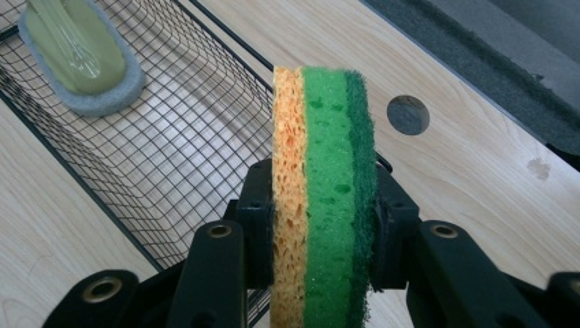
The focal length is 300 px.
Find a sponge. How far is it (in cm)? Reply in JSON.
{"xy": [323, 155], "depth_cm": 7.8}
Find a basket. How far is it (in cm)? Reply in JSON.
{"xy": [160, 157], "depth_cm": 28.4}
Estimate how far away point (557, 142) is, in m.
1.046
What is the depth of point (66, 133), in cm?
28.4
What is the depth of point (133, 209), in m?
0.268
